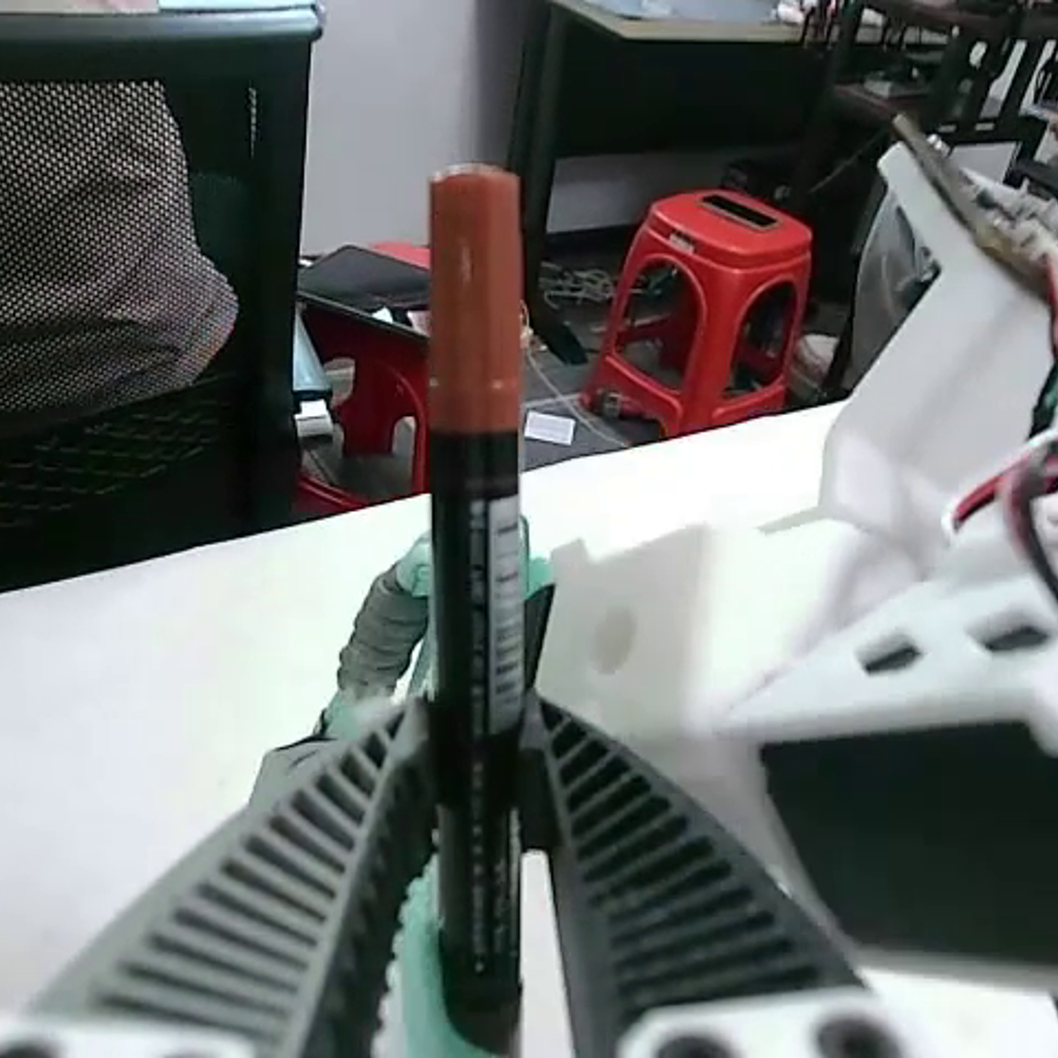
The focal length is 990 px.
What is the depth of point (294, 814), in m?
0.103
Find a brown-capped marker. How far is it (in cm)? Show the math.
Position in the image: (472, 441)
Edges: (430, 609), (525, 609)
Size in the image = 525 - 430 = 95 px
Real size ≈ 1.2 cm
Depth = focal length * real size / size in the image = 990 * 1.2 / 95 = 12.5 cm
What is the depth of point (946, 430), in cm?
14.9
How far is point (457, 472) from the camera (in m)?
0.116
